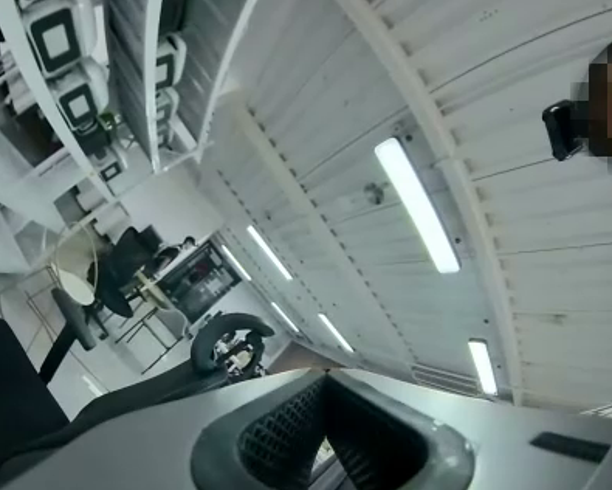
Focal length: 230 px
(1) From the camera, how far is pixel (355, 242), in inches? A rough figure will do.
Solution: Looks like 121 in.
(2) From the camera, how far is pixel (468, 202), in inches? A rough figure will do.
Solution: Looks like 59 in.
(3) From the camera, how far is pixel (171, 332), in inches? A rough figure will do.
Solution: Looks like 105 in.
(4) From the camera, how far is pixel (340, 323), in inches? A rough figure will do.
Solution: Looks like 196 in.
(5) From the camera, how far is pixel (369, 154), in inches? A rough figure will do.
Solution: Looks like 83 in.
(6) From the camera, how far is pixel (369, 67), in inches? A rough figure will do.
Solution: Looks like 62 in.
